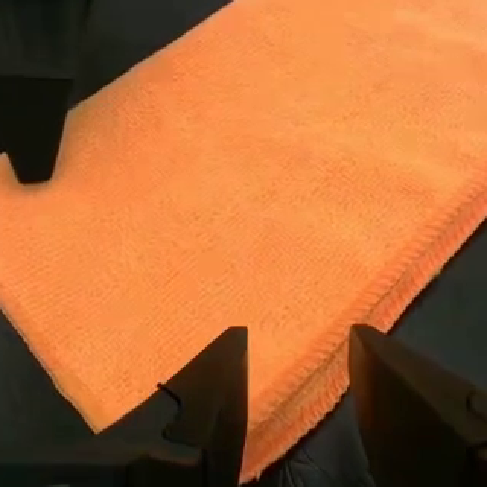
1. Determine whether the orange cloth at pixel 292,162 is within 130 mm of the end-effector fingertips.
Yes
